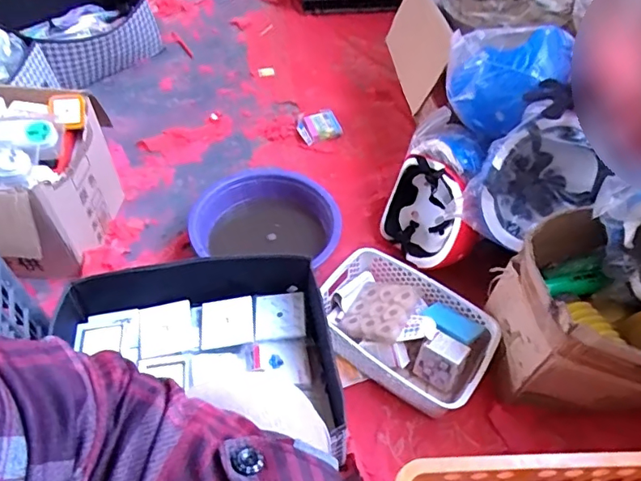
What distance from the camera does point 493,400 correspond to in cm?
83.2

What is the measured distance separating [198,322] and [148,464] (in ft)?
2.057

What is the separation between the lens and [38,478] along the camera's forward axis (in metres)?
0.245

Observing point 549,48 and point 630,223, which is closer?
point 630,223

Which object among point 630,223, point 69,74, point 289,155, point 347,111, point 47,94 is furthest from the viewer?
point 69,74

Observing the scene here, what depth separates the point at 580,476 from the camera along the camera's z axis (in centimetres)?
54.9

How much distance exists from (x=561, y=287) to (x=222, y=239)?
63.2 centimetres

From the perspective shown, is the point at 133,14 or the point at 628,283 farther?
the point at 133,14

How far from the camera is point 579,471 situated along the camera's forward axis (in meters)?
0.539

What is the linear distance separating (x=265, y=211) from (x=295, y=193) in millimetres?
75

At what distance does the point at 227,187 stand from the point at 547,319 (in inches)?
26.00

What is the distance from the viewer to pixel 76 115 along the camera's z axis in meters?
1.005

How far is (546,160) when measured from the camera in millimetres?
914

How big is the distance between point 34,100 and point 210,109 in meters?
0.526

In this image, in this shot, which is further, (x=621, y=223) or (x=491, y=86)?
(x=491, y=86)

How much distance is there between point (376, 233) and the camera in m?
1.130

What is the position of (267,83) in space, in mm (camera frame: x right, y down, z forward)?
(-157, -461, 1488)

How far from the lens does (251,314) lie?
2.856 feet

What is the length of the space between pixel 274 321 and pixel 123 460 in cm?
57.3

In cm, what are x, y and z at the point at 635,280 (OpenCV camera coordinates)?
(46.9, 6.0, 76.3)

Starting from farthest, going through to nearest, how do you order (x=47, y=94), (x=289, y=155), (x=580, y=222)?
1. (x=289, y=155)
2. (x=47, y=94)
3. (x=580, y=222)

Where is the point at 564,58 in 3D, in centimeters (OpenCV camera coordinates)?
(40.4, -30.1, 84.9)

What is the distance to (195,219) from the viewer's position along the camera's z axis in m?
0.991
